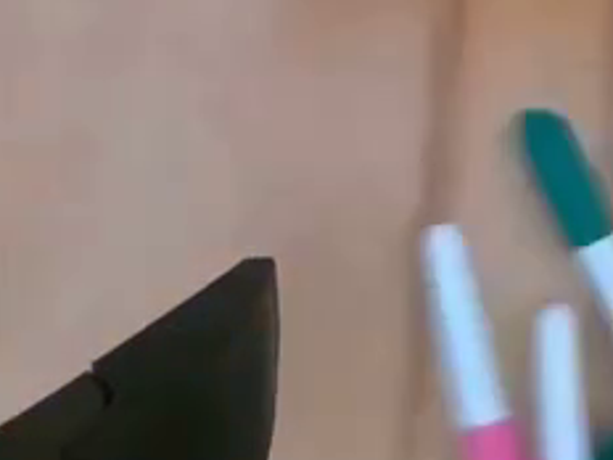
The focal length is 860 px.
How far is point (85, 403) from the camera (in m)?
0.069
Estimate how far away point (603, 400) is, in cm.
22.2
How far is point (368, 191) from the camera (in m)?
0.226
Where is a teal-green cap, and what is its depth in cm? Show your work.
Location: (564, 178)
Endpoints: (529, 109), (597, 238)
Apparent size = √((597 - 529)² + (238 - 109)²) = 146 px
Real size ≈ 3.8 cm
Distance = focal length · real size / apparent size = 860 · 3.8 / 146 = 22.4 cm
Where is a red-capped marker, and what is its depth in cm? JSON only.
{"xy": [564, 432], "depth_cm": 21.4}
